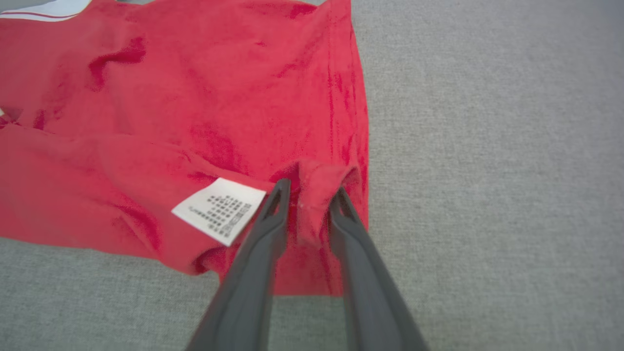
The segment joining the surface at <54, 185> and the surface at <344, 13> has a length of 23.1 cm.
The camera depth at the surface at <138, 338> is 11.5 cm.
Checking the surface at <397, 23> against the surface at <244, 86>, the farther from the camera turns out to be the surface at <397, 23>.
The z-distance from the camera to the surface at <504, 286> is 11.8 cm.
The surface at <537, 310> lies at a distance from the surface at <138, 338> of about 20.3 cm.
